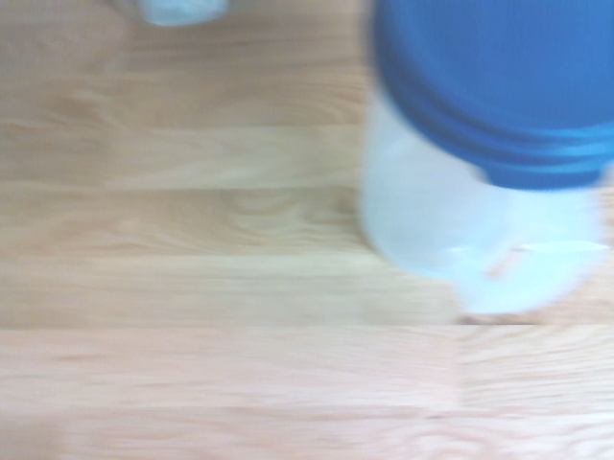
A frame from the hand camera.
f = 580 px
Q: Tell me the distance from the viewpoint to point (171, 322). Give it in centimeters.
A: Depth: 39.2 centimeters.
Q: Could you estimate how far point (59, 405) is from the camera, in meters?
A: The depth is 0.377 meters.
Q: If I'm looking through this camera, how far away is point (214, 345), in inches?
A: 15.2 inches.
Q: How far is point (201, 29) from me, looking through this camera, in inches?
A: Looks like 18.3 inches.
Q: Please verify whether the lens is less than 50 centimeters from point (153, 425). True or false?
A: true
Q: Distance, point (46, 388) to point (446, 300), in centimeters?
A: Just about 26.9 centimeters.
